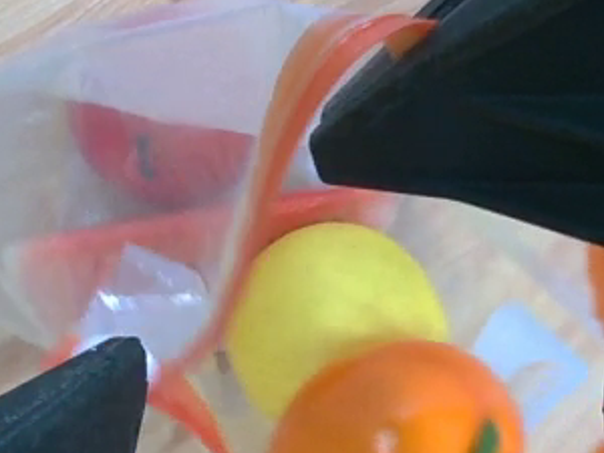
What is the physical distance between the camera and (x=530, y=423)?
0.368 meters

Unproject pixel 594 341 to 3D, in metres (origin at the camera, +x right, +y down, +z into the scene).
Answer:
(0.151, 0.059, 0.392)

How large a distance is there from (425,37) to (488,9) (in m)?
0.016

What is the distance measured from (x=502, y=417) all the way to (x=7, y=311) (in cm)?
20.4

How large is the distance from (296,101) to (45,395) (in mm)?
62

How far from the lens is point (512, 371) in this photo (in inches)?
14.75

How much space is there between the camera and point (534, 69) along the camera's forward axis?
11.8 centimetres

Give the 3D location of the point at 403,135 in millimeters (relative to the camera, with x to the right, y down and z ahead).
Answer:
(18, -16, 138)

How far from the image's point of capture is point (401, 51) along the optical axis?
133mm

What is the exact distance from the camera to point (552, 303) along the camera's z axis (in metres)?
0.394

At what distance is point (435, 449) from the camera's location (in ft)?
0.649

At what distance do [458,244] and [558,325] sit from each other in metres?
0.067

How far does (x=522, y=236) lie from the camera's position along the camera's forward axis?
15.83 inches

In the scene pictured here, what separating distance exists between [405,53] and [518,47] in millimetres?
22

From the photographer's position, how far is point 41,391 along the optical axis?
0.118 m

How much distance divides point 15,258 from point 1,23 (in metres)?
0.116

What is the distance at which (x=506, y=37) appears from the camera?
11.2 centimetres

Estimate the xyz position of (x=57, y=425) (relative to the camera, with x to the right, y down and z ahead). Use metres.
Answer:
(-0.034, 0.028, 0.112)
